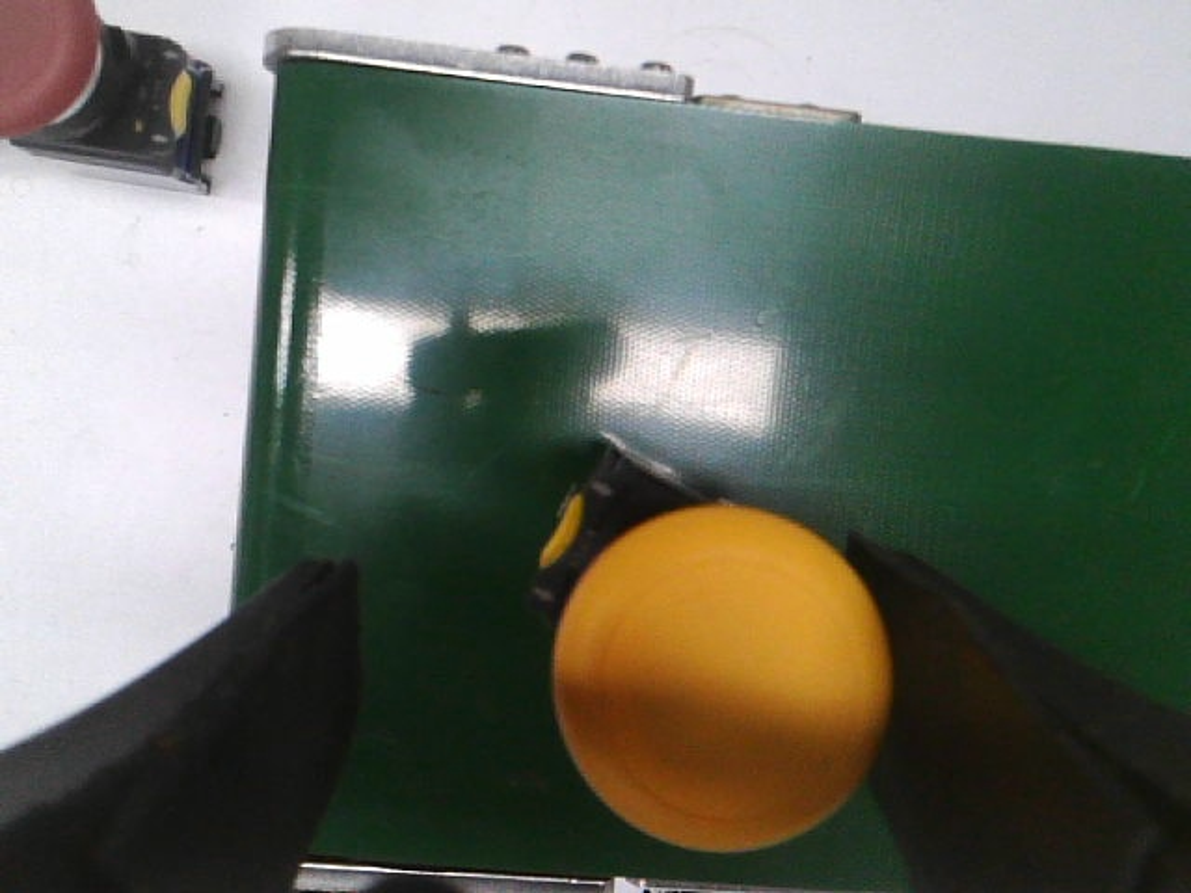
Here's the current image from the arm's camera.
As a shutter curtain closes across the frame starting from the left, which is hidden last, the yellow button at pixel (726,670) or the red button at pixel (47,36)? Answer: the yellow button
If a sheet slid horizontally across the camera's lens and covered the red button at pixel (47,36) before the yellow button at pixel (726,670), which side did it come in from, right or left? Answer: left
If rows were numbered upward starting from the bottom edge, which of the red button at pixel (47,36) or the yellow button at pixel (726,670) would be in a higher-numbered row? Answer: the red button
